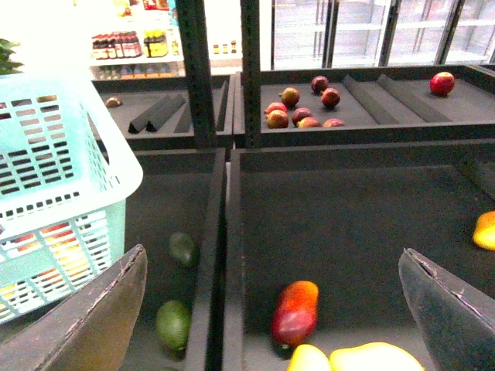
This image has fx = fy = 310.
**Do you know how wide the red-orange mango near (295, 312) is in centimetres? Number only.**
6.4

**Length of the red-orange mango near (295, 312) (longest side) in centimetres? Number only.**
11.3

